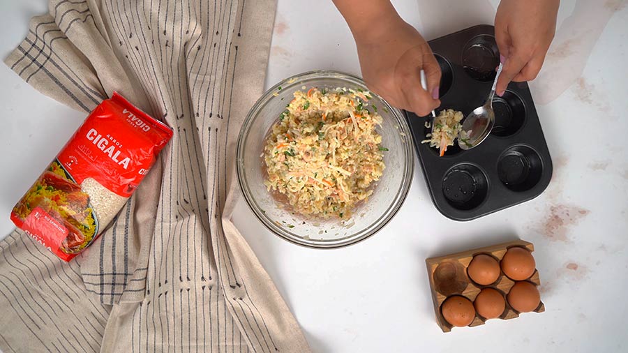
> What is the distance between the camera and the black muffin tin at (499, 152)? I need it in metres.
0.911 metres
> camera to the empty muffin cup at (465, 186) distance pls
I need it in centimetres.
93.3 centimetres
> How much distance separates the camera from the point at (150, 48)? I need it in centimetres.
91.4 centimetres
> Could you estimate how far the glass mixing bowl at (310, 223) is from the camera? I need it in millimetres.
905 millimetres
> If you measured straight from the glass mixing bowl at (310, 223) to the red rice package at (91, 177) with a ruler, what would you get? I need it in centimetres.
30.1 centimetres
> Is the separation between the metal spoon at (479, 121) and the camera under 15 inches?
No
